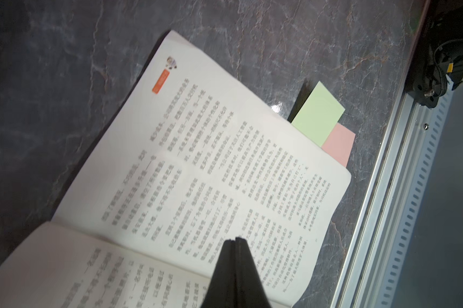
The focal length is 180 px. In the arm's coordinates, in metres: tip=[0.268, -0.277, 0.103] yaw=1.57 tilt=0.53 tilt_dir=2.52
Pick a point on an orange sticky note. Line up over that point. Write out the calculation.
Orange sticky note: pixel (337, 146)
Spot straight below the gripper: (206, 195)
Offset right in the picture ≈ 0.171 m
Offset up in the picture ≈ 0.041 m
Picture right, in the arm's axes = (cos(yaw), sin(yaw)) = (cos(1.57), sin(1.57)) = (0.001, 1.000)
Picture up, in the arm's axes = (-sin(yaw), cos(yaw)) = (-1.000, 0.001)
Move = offset right × picture right + offset up × picture up = 0.171 × (0.001, 1.000) + 0.041 × (-1.000, 0.001) = (-0.041, 0.171) m
New position = tip + move = (0.268, -0.277) + (-0.041, 0.171) = (0.227, -0.106) m
Distance to move = √((-0.041)² + 0.171²) = 0.176 m
Lined up before the move (within 0.02 m)? 0.176 ≥ 0.02, so no
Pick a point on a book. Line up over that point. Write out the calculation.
Book: pixel (200, 171)
Spot straight below the gripper: (206, 195)
Offset right in the picture ≈ -0.006 m
Offset up in the picture ≈ 0.023 m
Picture right, in the arm's axes = (cos(yaw), sin(yaw)) = (cos(1.57), sin(1.57)) = (0.001, 1.000)
Picture up, in the arm's axes = (-sin(yaw), cos(yaw)) = (-1.000, 0.001)
Move = offset right × picture right + offset up × picture up = -0.006 × (0.001, 1.000) + 0.023 × (-1.000, 0.001) = (-0.023, -0.006) m
New position = tip + move = (0.268, -0.277) + (-0.023, -0.006) = (0.245, -0.283) m
Distance to move = √((-0.023)² + (-0.006)²) = 0.024 m
Lined up before the move (within 0.02 m)? 0.024 ≥ 0.02, so no
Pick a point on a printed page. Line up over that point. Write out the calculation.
Printed page: pixel (65, 269)
Spot straight below the gripper: (206, 195)
Offset right in the picture ≈ -0.101 m
Offset up in the picture ≈ -0.029 m
Picture right, in the arm's axes = (cos(yaw), sin(yaw)) = (cos(1.57), sin(1.57)) = (0.001, 1.000)
Picture up, in the arm's axes = (-sin(yaw), cos(yaw)) = (-1.000, 0.001)
Move = offset right × picture right + offset up × picture up = -0.101 × (0.001, 1.000) + (-0.029) × (-1.000, 0.001) = (0.029, -0.101) m
New position = tip + move = (0.268, -0.277) + (0.029, -0.101) = (0.297, -0.378) m
Distance to move = √(0.029² + (-0.101)²) = 0.105 m
Lined up before the move (within 0.02 m)? 0.105 ≥ 0.02, so no
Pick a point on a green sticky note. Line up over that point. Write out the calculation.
Green sticky note: pixel (319, 115)
Spot straight below the gripper: (206, 195)
Offset right in the picture ≈ 0.132 m
Offset up in the picture ≈ 0.077 m
Picture right, in the arm's axes = (cos(yaw), sin(yaw)) = (cos(1.57), sin(1.57)) = (0.001, 1.000)
Picture up, in the arm's axes = (-sin(yaw), cos(yaw)) = (-1.000, 0.001)
Move = offset right × picture right + offset up × picture up = 0.132 × (0.001, 1.000) + 0.077 × (-1.000, 0.001) = (-0.077, 0.132) m
New position = tip + move = (0.268, -0.277) + (-0.077, 0.132) = (0.191, -0.145) m
Distance to move = √((-0.077)² + 0.132²) = 0.153 m
Lined up before the move (within 0.02 m)? 0.153 ≥ 0.02, so no
